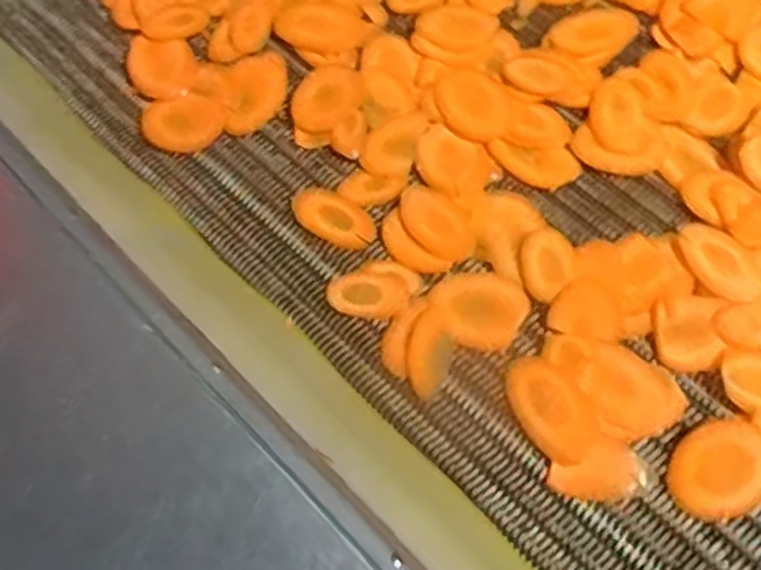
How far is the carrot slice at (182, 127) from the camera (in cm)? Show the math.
Opposite edges: (139, 122), (225, 122)
Actual size ~ 7.0 cm
Size in the image = 225 - 139 = 86 px
Focal length ~ 830 px
Distance = focal length * actual size / size in the image = 830 * 7.0 / 86 = 67.6 cm
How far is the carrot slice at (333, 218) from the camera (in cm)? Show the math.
Opposite edges: (293, 196), (373, 241)
Actual size ~ 6.9 cm
Size in the image = sqrt((373 - 293)**2 + (241 - 196)**2) = 92 px
Distance = focal length * actual size / size in the image = 830 * 6.9 / 92 = 62.2 cm
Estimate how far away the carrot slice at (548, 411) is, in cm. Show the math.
Opposite edges: (509, 368), (590, 450)
Actual size ~ 7.7 cm
Size in the image = sqrt((590 - 509)**2 + (450 - 368)**2) = 115 px
Distance = focal length * actual size / size in the image = 830 * 7.7 / 115 = 55.6 cm
